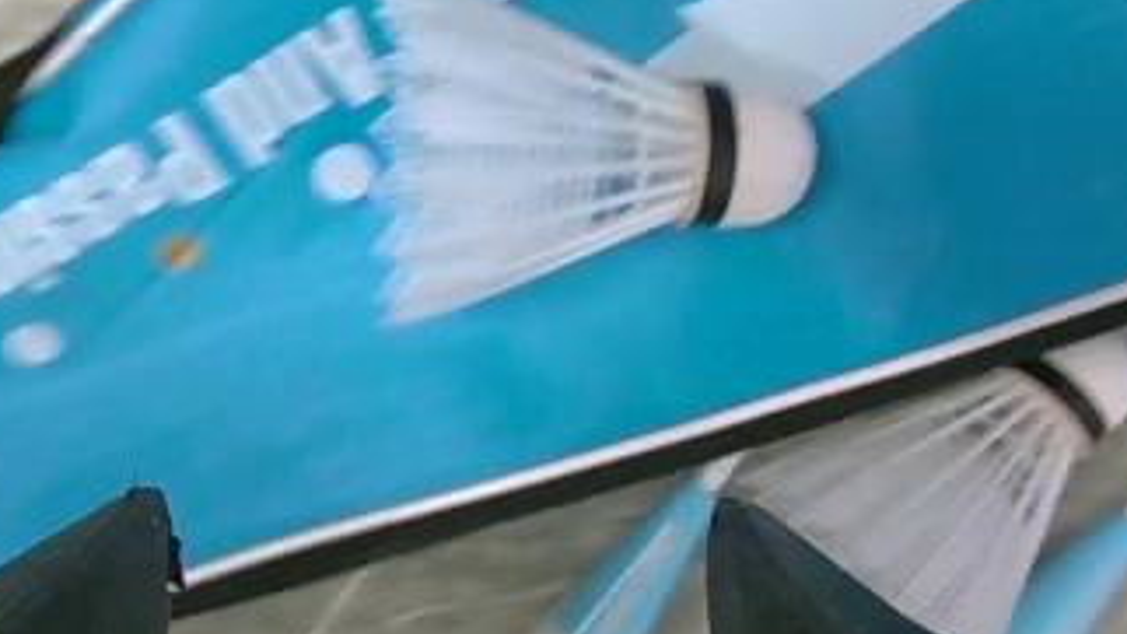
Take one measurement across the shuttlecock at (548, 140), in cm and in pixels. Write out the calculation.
Actual size ~ 8.2 cm
Opposite edges: (387, 146), (813, 132)
Size in the image = sqrt((813 - 387)**2 + (146 - 132)**2) = 426 px
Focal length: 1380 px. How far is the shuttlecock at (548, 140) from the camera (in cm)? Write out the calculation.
Depth = focal length * actual size / size in the image = 1380 * 8.2 / 426 = 26.6 cm
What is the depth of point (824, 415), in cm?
27.2
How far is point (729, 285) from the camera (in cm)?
27.0
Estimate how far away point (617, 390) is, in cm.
27.6
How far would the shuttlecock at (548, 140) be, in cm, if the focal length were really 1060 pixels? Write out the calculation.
Depth = focal length * actual size / size in the image = 1060 * 8.2 / 426 = 20.4 cm
